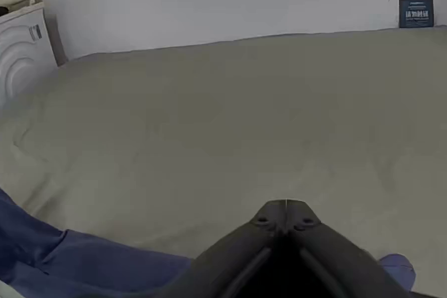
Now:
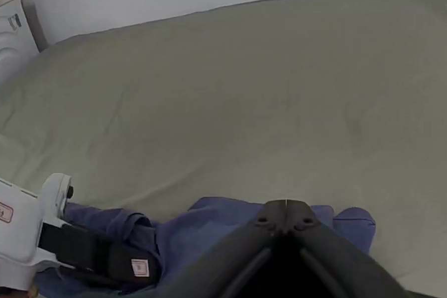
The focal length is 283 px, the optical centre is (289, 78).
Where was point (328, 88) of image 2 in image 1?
[358, 132]
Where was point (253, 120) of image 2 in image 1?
[285, 161]
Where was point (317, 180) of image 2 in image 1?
[352, 224]
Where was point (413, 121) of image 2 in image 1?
[441, 167]
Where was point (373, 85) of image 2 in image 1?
[401, 130]
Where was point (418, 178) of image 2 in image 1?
[446, 224]
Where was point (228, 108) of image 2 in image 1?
[259, 146]
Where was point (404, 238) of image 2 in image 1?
[434, 280]
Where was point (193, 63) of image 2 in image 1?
[221, 96]
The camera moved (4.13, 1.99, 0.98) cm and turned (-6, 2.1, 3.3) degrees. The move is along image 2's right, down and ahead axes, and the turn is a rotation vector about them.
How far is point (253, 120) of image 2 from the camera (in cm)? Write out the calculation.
Match in image 1: (285, 161)
Lens distortion: small
With the camera's turn undone = (285, 161) rotated by (6, -2.1, -3.3) degrees = (279, 130)
Disparity in x = 279 − 253 = 26 px
Pixels from centre = 279 − 289 = -10 px
Depth = (focal length × move right − pixels from centre × move ahead) / disparity = (283 × 4.13 − (-10) × 0.98) / 26 = (1168.79 − (-9.8)) / 26 = 1178.59 / 26 = 45.3 cm
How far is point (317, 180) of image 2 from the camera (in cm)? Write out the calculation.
Match in image 1: (352, 224)
Lens distortion: too large to triangulate
Estimated depth ≈ 33.3 cm
